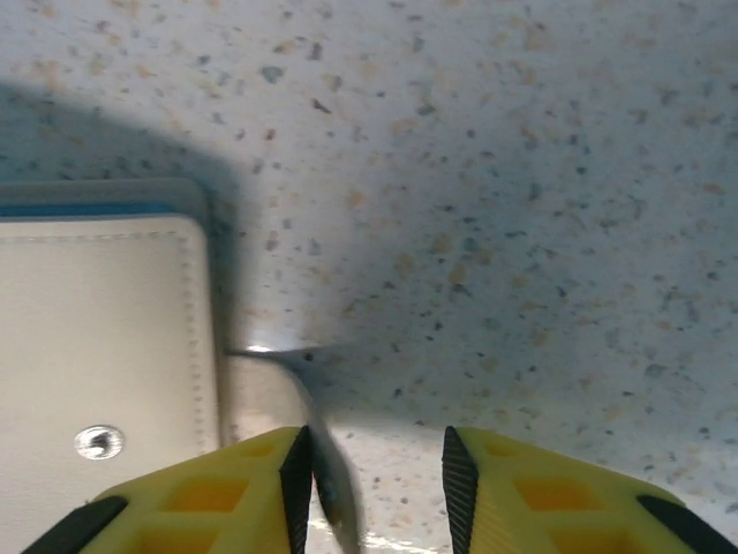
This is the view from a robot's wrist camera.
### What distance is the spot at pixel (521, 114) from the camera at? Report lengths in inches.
3.3

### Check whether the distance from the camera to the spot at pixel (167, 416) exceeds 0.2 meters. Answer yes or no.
no

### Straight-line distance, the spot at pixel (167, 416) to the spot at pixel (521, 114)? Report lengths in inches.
3.9

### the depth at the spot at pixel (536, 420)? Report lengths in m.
0.099

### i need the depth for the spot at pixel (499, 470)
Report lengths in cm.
7.1

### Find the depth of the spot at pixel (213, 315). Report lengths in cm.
10.1

